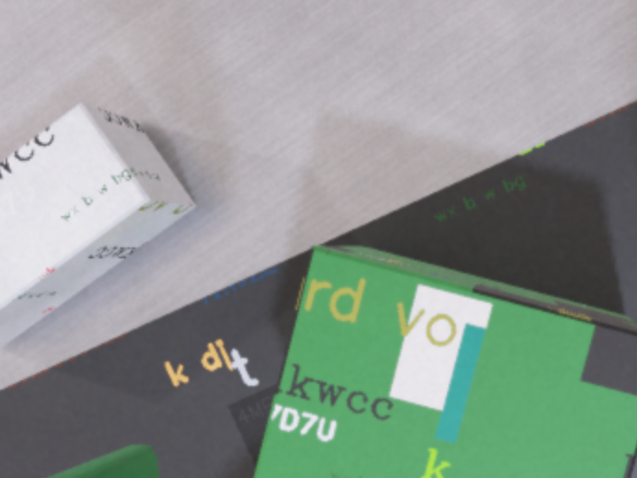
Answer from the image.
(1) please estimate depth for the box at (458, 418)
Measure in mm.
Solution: Looks like 176 millimeters.
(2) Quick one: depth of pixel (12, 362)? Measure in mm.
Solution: Pixel (12, 362) sits about 269 millimeters away.
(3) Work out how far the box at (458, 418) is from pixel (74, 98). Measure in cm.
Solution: Looks like 14.6 centimeters.
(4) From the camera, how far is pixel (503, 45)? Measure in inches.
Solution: I'd say 9.6 inches.
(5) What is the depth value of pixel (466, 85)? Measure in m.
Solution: Close to 0.245 meters.
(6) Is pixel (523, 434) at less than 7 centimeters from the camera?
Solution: No
